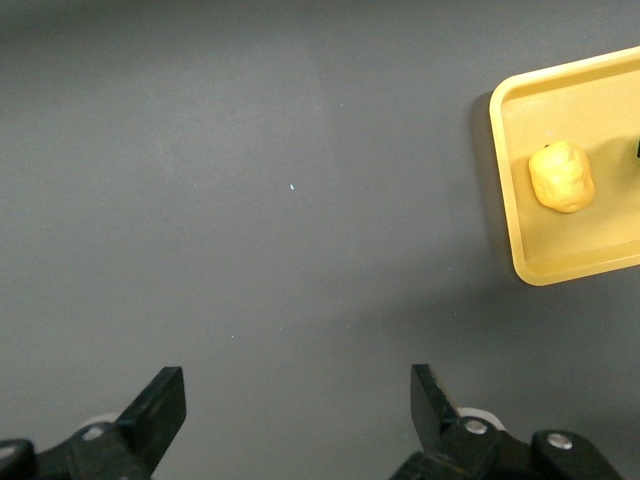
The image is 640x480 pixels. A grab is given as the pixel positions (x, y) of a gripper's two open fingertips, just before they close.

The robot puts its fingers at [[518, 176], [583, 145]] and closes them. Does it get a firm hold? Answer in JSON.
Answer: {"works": true}

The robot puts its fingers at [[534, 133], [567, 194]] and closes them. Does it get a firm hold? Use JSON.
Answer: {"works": false, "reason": "finger_hits_object"}

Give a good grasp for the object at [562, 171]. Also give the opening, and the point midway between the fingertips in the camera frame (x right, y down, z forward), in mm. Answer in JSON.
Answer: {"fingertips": [[519, 181], [583, 147]], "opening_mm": 90, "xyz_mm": [290, -101, 489]}

